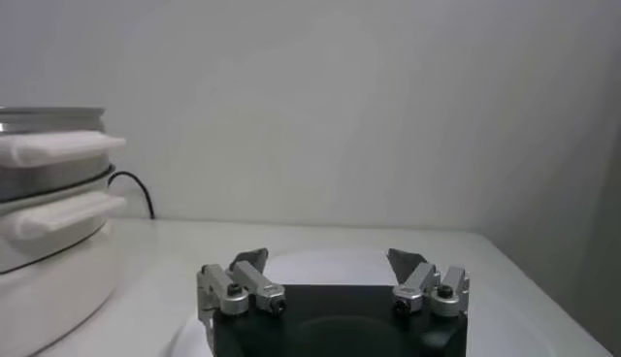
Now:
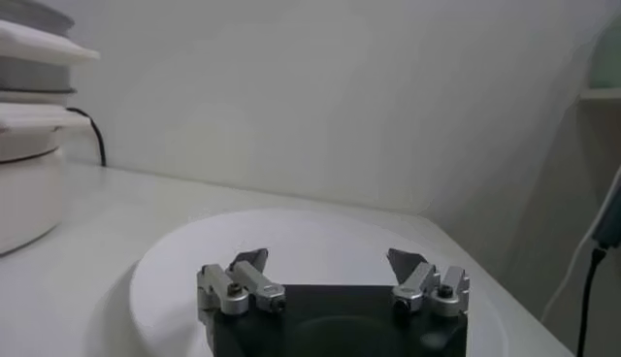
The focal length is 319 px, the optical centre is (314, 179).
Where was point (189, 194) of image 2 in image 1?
[230, 239]
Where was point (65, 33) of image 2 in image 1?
[97, 123]
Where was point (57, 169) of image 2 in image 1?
[106, 243]
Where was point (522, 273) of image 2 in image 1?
[603, 284]
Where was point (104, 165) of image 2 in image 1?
[153, 218]
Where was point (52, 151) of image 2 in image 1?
[100, 229]
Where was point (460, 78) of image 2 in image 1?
[494, 82]
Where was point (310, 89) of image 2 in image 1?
[334, 119]
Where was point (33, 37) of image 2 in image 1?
[67, 143]
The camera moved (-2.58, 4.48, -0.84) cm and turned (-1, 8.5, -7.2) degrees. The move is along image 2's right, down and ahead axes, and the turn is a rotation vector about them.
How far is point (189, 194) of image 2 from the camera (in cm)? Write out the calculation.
In image 1: (230, 239)
Lens distortion: small
Corrected for the turn = (230, 239) rotated by (1, -8.5, 7.2) degrees = (170, 222)
Parallax in y = 222 − 194 = 28 px
Pixels from centre = 222 − 179 = 43 px
Depth = (focal length × move down − pixels from centre × move ahead) ÷ parallax = (319 × 4.48 − 43 × (-0.84)) ÷ 28 = (1429.12 − (-36.12)) ÷ 28 = 1465.24 ÷ 28 = 52.3 cm
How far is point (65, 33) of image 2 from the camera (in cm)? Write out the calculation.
In image 1: (97, 123)
Lens distortion: small
Corrected for the turn = (97, 123) rotated by (1, -8.5, 7.2) degrees = (29, 76)
Parallax in y = 76 − 33 = 43 px
Pixels from centre = 76 − 179 = -103 px
Depth = (focal length × move down − pixels from centre × move ahead) ÷ parallax = (319 × 4.48 − (-103) × (-0.84)) ÷ 43 = (1429.12 − 86.52) ÷ 43 = 1342.6 ÷ 43 = 31.2 cm
